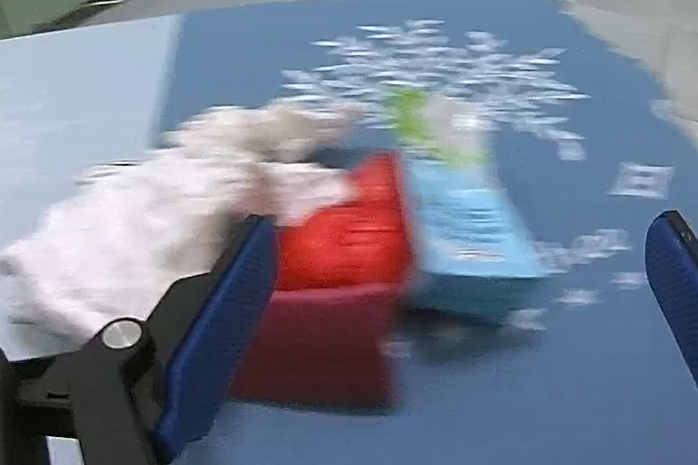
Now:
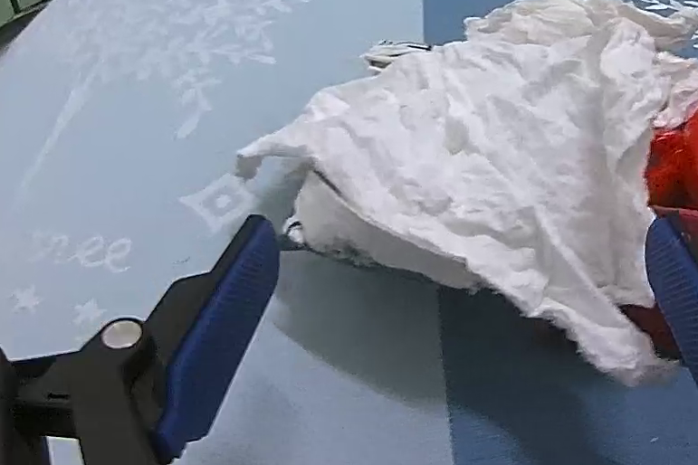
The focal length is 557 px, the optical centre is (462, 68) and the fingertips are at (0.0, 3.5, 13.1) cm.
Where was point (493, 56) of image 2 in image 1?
[138, 181]
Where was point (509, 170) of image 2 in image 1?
[124, 266]
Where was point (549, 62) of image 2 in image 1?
[169, 183]
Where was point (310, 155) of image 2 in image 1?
[19, 259]
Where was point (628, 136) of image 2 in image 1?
[208, 238]
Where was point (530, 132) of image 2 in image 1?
[150, 237]
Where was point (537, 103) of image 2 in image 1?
[158, 215]
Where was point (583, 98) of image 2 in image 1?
[184, 210]
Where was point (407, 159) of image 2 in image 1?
[72, 260]
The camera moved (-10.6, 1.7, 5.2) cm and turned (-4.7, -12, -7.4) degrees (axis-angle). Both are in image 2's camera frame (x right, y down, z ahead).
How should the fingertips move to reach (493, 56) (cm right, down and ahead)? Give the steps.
In image 1: (138, 181)
Lens distortion: too large to triangulate
Estimated depth: about 17.7 cm
Right of the camera = (x - centre x) * depth / focal length = (493 - 462) * 17.7 / 557 = 1.0 cm
Down from the camera = (y - centre y) * depth / focal length = (56 - 68) * 17.7 / 557 = -0.4 cm
Offset = (right, down, depth) - fingertips = (1.0, -0.4, 17.7) - (0.0, 3.5, 13.1) = (1.0, -3.9, 4.6) cm
Would the fingertips close on that exact spot? no
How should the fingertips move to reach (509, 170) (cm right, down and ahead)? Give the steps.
In image 1: (124, 266)
Lens distortion: too large to triangulate
Estimated depth: about 13.9 cm
Right of the camera = (x - centre x) * depth / focal length = (509 - 462) * 13.9 / 557 = 1.2 cm
Down from the camera = (y - centre y) * depth / focal length = (170 - 68) * 13.9 / 557 = 2.5 cm
Offset = (right, down, depth) - fingertips = (1.2, 2.5, 13.9) - (0.0, 3.5, 13.1) = (1.2, -1.0, 0.8) cm
Would the fingertips close on that exact spot? maybe
